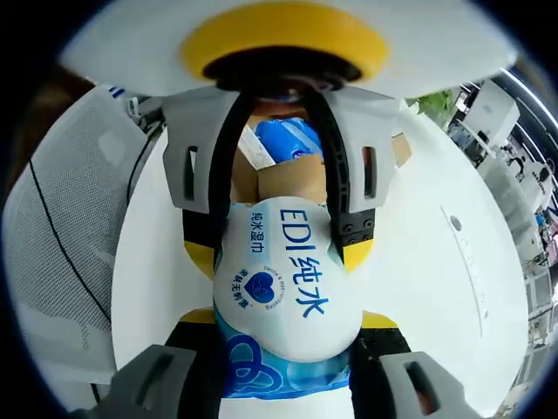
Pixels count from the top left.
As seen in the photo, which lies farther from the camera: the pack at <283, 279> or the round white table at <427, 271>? The round white table.
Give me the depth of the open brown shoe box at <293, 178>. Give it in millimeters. Approx. 171 millimeters.
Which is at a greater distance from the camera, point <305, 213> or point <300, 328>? Point <305, 213>.
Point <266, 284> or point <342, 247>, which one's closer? Point <266, 284>.
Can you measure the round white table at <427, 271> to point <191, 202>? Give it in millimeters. Approx. 292 millimeters.
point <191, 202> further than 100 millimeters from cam No.
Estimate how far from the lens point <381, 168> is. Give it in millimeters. Approx. 74 millimeters.
